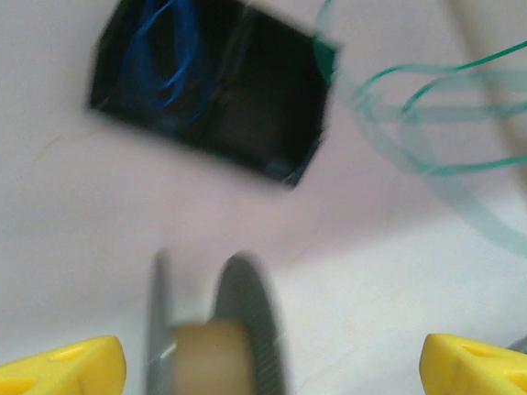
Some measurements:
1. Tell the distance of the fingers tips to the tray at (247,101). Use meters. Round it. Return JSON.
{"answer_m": 0.42}
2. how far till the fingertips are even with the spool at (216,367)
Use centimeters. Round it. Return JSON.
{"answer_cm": 10}
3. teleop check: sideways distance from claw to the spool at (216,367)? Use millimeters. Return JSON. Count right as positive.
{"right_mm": -34}
